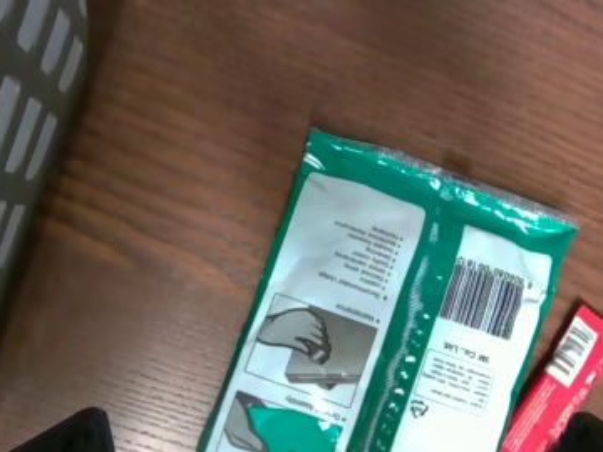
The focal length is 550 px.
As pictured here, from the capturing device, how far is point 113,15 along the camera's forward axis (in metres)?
0.27

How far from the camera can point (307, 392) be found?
0.24 m

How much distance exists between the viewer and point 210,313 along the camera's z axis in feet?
0.86

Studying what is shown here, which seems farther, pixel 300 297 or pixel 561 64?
pixel 561 64

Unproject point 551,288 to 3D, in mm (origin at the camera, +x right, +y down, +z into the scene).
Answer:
(122, 31, 257)

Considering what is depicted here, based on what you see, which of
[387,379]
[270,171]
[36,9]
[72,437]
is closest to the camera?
[72,437]

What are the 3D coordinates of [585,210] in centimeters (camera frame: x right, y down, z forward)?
(15.1, -0.8, 28.1)

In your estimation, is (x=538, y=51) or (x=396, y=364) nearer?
(x=396, y=364)

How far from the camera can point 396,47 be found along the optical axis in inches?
10.99

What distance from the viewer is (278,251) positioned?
0.26 meters

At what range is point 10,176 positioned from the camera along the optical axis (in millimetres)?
189

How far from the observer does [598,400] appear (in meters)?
0.27

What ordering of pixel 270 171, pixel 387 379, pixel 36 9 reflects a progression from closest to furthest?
pixel 36 9 < pixel 387 379 < pixel 270 171

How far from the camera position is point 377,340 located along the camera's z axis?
0.25 m

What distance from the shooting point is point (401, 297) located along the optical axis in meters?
0.25

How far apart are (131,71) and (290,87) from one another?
76 millimetres

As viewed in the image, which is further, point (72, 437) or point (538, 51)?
point (538, 51)

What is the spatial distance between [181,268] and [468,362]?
0.14m

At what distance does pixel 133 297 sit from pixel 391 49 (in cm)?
17.7

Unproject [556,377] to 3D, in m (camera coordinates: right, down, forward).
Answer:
(0.128, 0.076, 0.261)

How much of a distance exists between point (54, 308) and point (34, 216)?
0.04 m

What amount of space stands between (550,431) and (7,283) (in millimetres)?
270

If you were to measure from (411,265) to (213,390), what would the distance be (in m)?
0.11
